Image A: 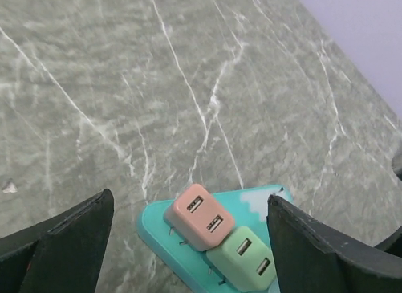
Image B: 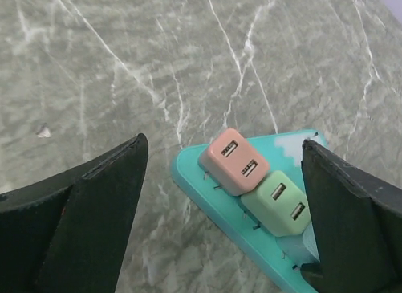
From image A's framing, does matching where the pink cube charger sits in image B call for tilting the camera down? yes
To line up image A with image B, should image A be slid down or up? up
